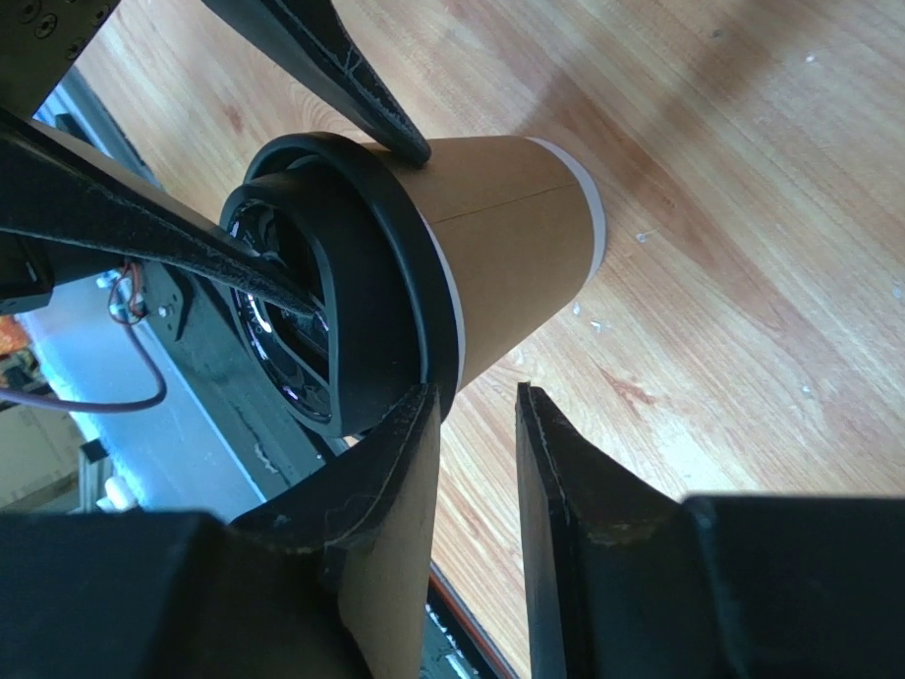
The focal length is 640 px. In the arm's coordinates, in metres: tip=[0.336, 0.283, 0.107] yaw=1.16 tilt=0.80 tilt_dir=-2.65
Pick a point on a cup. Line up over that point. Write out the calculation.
Cup: pixel (506, 253)
Where the gripper would land: (652, 283)
Offset right in the picture ≈ -0.013 m
Offset up in the picture ≈ 0.025 m
Picture right, in the arm's axes = (cos(yaw), sin(yaw)) = (cos(1.16), sin(1.16)) = (0.399, 0.917)
Picture up, in the arm's axes = (-sin(yaw), cos(yaw)) = (-0.917, 0.399)
Move = offset right × picture right + offset up × picture up = -0.013 × (0.399, 0.917) + 0.025 × (-0.917, 0.399) = (-0.028, -0.002) m
Target = tip + move = (0.336, 0.283) + (-0.028, -0.002) = (0.308, 0.281) m
Length of the move = √((-0.028)² + (-0.002)²) = 0.028 m
Lined up already (within 0.02 m)? 0.028 ≥ 0.02, so no
